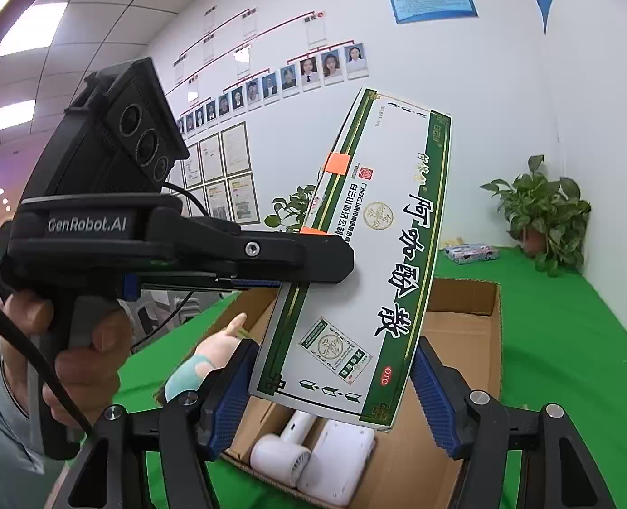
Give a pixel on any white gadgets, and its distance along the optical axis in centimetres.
(x=319, y=457), 25.4 cm
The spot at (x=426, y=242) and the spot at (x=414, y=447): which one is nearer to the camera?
In the comparison between the spot at (x=426, y=242) and the spot at (x=414, y=447), the closer to the camera is the spot at (x=426, y=242).
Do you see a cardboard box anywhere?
yes
